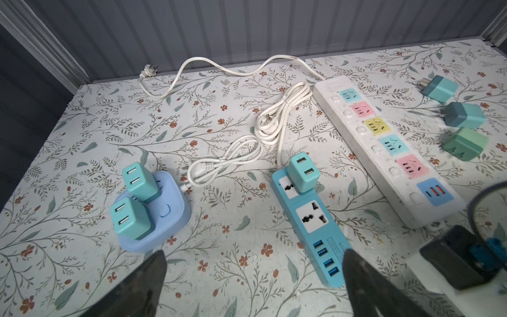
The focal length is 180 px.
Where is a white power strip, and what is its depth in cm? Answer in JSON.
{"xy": [423, 199], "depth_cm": 25.1}
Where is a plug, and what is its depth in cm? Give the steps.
Location: (303, 174)
Edge pixels: (291, 181), (314, 164)
Span in the image = sqrt((314 - 291)^2 + (181 - 164)^2) = 29 px
Physical span ≈ 4.0 cm
Distance = focal length * physical span / span in the image = 180 * 4.0 / 29 = 24.8 cm
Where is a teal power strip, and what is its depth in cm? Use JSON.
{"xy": [319, 233], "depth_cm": 23.6}
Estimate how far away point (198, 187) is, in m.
0.314
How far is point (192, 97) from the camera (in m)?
0.436
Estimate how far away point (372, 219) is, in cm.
27.0
